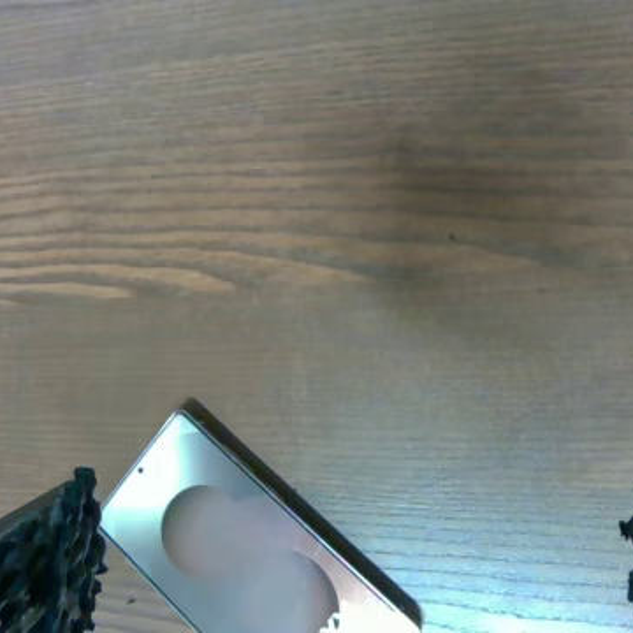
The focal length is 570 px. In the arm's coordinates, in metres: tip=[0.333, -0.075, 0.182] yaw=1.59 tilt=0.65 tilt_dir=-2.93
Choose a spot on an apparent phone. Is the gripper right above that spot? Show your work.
Apparent phone: at (238, 545)
Where the gripper would land: (435, 455)
Error right in the picture ≈ -0.098 m
Error up in the picture ≈ -0.045 m
Picture right, in the arm's axes = (cos(yaw), sin(yaw)) = (cos(1.59), sin(1.59)) = (-0.019, 1.000)
Picture up, in the arm's axes = (-sin(yaw), cos(yaw)) = (-1.000, -0.019)
Move = error right × picture right + error up × picture up = -0.098 × (-0.019, 1.000) + (-0.045) × (-1.000, -0.019) = (0.047, -0.097) m
New position = tip + move = (0.333, -0.075) + (0.047, -0.097) = (0.380, -0.172) m
Distance to move = √(0.047² + (-0.097)²) = 0.108 m
Lined up (within 0.02 m)? 0.108 ≥ 0.02, so no
